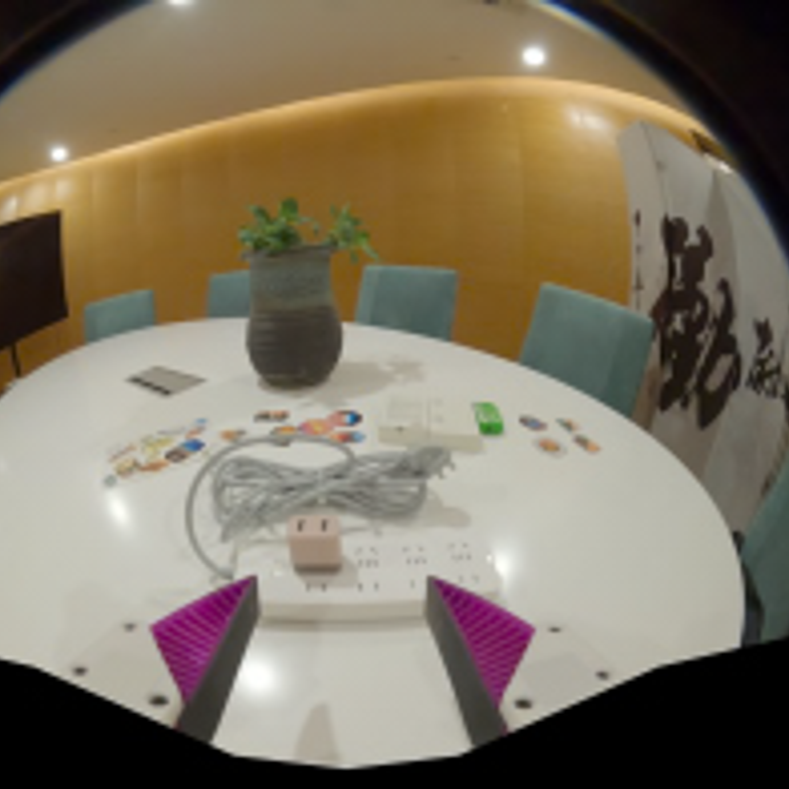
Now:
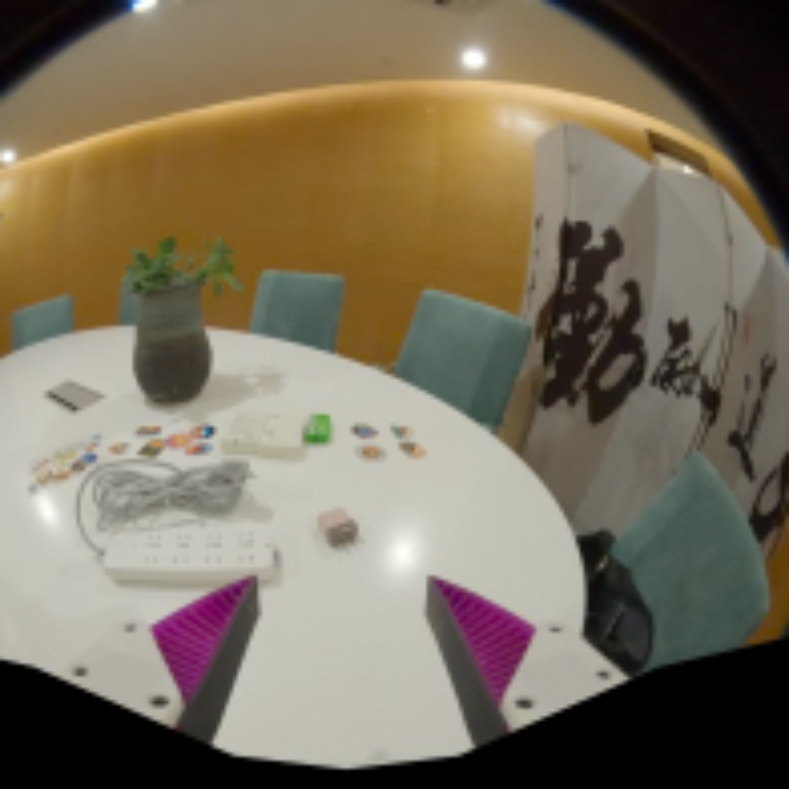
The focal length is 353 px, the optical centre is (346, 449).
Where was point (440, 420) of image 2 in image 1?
[598, 415]
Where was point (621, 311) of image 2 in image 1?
[720, 311]
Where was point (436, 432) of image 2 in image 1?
[600, 428]
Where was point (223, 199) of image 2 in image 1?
[306, 199]
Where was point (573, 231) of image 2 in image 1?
[674, 227]
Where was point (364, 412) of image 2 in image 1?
[525, 403]
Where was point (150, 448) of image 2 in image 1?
[278, 437]
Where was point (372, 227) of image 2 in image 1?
[465, 226]
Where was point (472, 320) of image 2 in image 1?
[596, 315]
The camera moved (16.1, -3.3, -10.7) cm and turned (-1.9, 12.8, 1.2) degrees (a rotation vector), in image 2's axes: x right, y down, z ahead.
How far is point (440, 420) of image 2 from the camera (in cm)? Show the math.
Match in image 1: (598, 415)
Lens distortion: too large to triangulate
Estimated depth ≈ 80.1 cm
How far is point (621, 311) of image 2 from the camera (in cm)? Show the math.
Match in image 1: (720, 311)
Lens distortion: too large to triangulate
Estimated depth ≈ 91.3 cm
